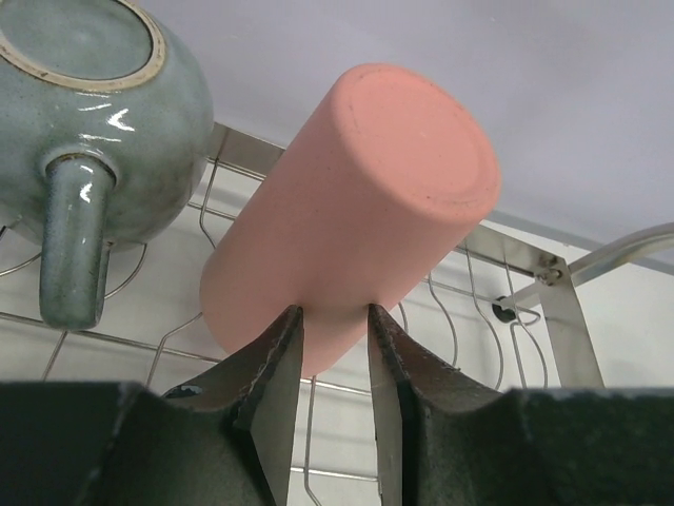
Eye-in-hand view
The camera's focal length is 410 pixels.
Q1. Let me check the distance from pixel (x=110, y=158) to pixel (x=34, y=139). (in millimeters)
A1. 19 mm

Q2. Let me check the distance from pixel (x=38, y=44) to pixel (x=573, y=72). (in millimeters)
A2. 342 mm

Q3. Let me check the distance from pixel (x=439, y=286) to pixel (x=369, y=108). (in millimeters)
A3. 249 mm

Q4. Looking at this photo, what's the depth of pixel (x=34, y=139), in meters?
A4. 0.114 m

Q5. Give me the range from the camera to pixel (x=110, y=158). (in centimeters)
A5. 12.6 cm

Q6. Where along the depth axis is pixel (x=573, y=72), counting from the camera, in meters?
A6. 0.315 m

